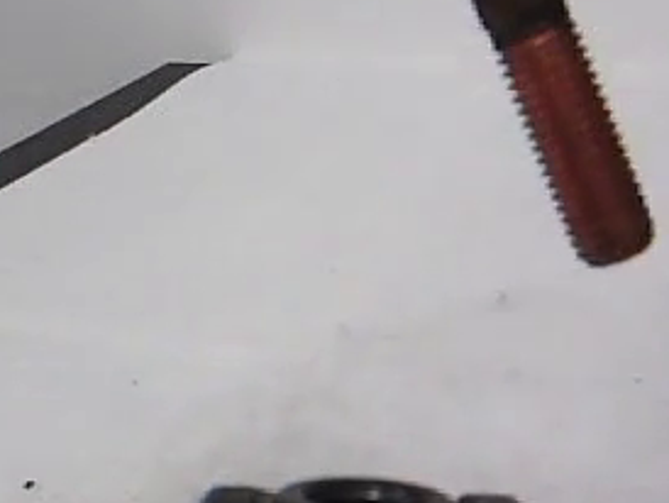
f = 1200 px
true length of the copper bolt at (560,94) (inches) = 1
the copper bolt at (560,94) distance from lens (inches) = 5
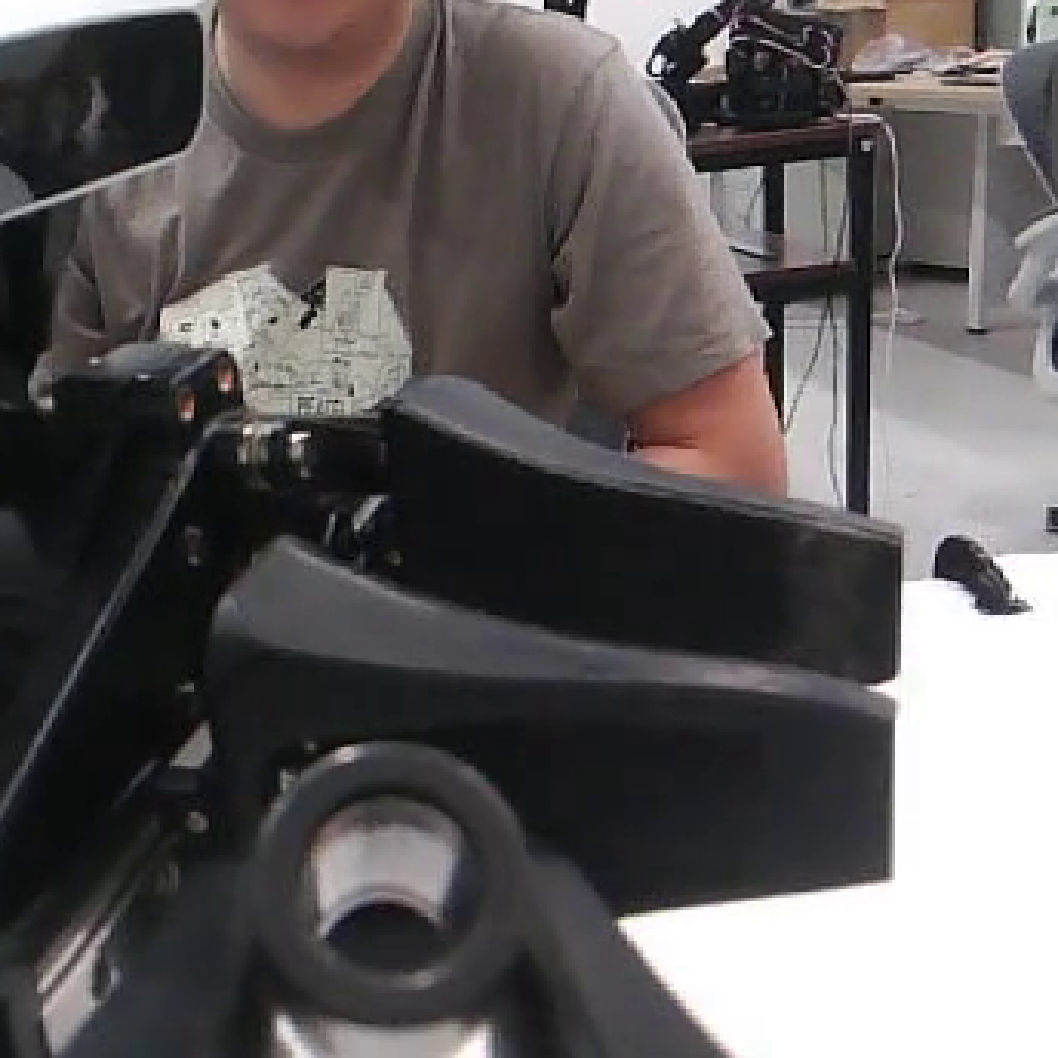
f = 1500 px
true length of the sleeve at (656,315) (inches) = 6
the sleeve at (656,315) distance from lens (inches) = 29
